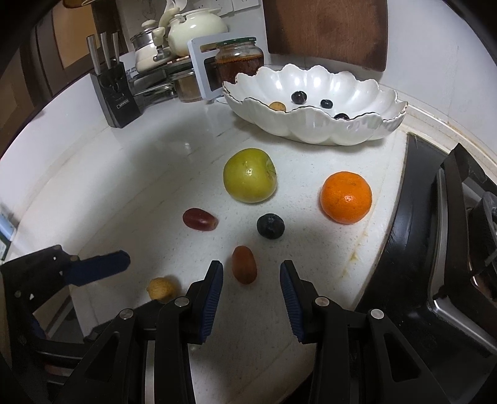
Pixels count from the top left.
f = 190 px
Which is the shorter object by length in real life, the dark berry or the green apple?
the dark berry

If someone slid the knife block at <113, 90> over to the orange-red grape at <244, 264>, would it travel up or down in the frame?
down

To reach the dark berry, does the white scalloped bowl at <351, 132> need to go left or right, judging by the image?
left

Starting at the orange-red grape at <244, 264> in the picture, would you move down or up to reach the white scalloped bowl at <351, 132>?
up

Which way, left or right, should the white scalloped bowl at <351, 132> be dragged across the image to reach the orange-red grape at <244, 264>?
left

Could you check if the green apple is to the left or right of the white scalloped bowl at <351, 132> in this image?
left

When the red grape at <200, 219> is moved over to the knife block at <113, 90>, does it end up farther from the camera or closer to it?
farther

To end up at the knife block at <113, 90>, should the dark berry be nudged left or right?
left

